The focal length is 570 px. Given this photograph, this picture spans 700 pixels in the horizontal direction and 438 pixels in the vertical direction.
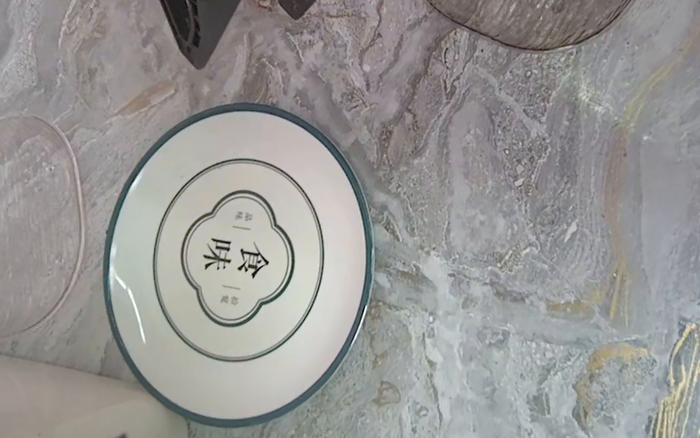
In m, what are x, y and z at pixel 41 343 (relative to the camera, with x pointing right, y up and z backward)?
(-0.209, -0.076, -0.430)

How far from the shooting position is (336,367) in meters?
0.34

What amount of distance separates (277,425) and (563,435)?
0.17m

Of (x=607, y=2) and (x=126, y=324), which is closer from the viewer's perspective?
(x=607, y=2)

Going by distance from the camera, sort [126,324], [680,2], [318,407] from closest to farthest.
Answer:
[680,2] < [318,407] < [126,324]

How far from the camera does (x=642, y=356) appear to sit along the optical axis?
301mm

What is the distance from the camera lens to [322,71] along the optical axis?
37.1cm

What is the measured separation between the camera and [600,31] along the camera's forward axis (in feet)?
1.02

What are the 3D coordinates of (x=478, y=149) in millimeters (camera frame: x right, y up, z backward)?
(79, 40, -335)

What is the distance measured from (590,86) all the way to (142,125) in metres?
0.30

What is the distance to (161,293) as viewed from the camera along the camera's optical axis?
394 mm

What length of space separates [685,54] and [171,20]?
270mm

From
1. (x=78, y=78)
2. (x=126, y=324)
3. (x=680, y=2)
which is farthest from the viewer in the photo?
(x=78, y=78)

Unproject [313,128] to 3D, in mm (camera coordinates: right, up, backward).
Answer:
(-21, 53, -351)

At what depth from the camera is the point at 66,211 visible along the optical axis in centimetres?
43.0

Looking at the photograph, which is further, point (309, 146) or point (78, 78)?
point (78, 78)

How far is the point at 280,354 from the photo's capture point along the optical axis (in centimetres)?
36.4

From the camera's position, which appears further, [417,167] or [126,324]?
[126,324]

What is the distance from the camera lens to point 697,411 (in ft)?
0.96

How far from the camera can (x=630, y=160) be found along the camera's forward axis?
30.6 cm

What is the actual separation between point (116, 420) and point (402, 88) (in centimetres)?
23.6

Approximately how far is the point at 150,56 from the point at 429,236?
0.772ft

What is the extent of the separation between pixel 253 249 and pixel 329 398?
9.7cm
